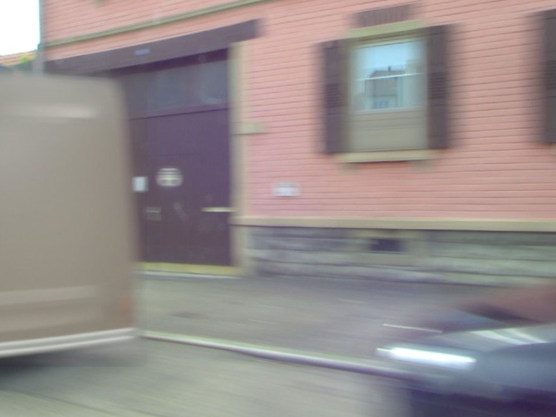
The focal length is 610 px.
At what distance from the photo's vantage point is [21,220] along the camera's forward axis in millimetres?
5044

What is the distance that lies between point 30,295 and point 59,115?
718 centimetres

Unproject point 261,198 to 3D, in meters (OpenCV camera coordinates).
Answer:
(-0.26, -0.14, 9.40)

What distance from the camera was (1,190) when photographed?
584 cm

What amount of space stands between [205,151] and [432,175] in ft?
12.7

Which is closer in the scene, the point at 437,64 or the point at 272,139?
the point at 437,64

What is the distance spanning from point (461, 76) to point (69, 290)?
5407 millimetres

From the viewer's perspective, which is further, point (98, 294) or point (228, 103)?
point (228, 103)

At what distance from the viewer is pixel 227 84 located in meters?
9.88

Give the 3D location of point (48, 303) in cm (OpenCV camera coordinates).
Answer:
(-200, 79, 528)

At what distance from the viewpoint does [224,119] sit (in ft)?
32.5

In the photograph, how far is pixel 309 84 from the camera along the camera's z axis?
8.91 meters

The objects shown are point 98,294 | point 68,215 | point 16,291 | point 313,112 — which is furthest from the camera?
point 313,112

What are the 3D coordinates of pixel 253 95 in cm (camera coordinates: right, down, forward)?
(-38, -168, 936)

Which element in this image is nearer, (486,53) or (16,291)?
(16,291)

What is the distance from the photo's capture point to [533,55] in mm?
7446

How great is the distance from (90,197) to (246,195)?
399 cm

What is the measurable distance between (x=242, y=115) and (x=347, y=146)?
6.17 ft

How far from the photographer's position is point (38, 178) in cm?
512

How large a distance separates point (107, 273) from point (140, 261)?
16.5 ft

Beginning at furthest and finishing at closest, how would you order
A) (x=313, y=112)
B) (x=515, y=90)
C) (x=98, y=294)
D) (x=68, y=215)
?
(x=313, y=112) > (x=515, y=90) > (x=98, y=294) > (x=68, y=215)

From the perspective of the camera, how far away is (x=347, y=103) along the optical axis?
8.56m

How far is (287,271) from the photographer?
919cm
